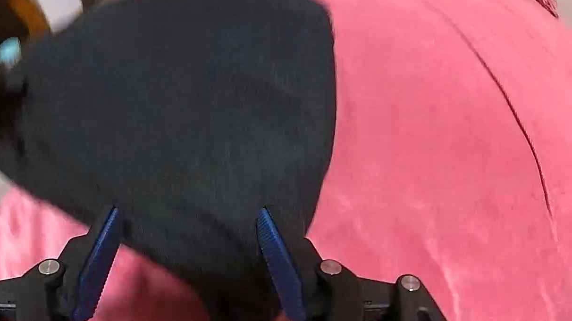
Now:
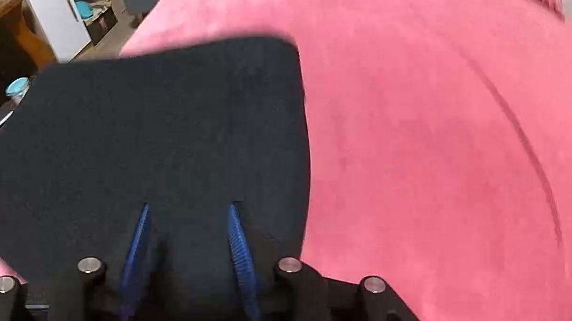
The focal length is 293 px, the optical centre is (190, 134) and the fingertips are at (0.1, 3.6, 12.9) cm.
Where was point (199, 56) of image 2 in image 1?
[219, 11]
